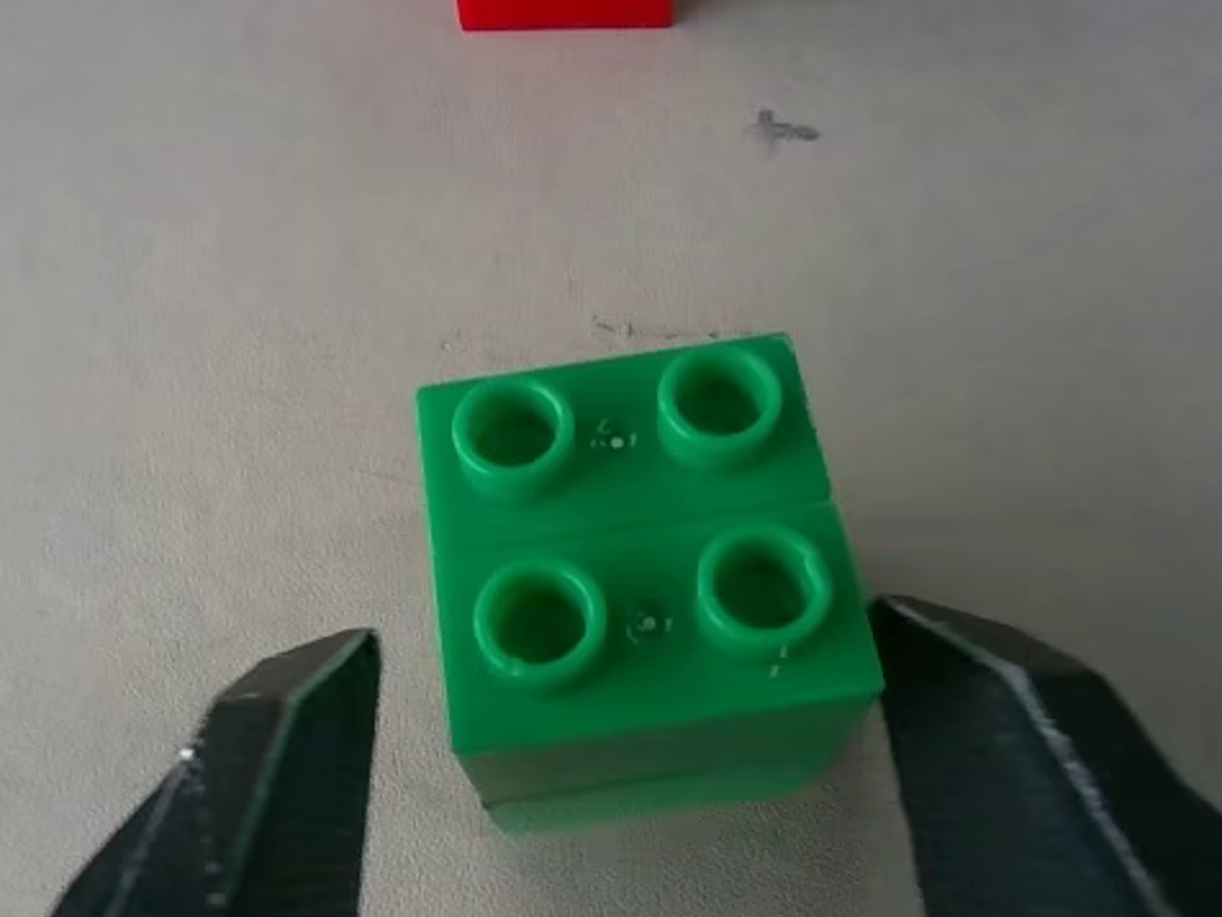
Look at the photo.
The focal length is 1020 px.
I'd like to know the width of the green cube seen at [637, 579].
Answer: About 0.034m.
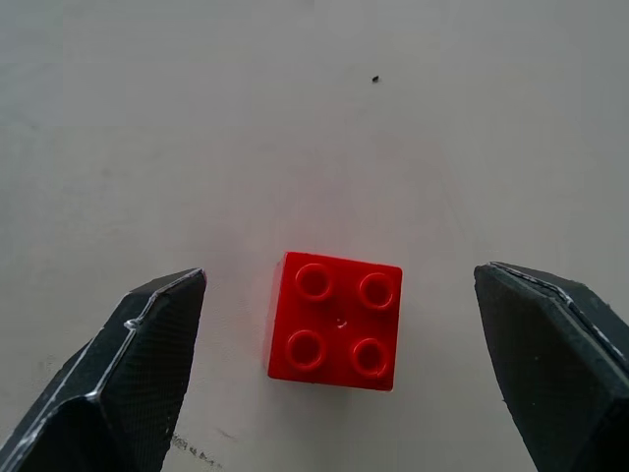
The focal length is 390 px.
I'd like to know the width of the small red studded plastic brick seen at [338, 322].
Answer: About 0.034m.
